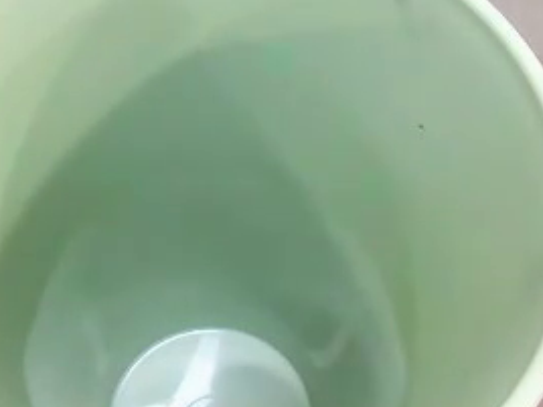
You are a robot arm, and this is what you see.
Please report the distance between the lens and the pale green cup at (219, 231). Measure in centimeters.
Depth: 15.6 centimeters.
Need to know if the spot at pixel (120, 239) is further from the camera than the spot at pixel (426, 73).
Yes
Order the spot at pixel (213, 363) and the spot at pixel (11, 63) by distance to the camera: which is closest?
The closer one is the spot at pixel (11, 63).
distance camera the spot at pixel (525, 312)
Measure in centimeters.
9.0 centimeters.
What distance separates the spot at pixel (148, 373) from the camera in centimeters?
Maybe 18.3 centimeters.
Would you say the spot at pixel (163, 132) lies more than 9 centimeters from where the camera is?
Yes
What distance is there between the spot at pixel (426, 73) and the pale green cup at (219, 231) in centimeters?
Close to 6.5 centimeters.
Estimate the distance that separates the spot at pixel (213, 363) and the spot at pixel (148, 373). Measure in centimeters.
Looks like 1.7 centimeters.
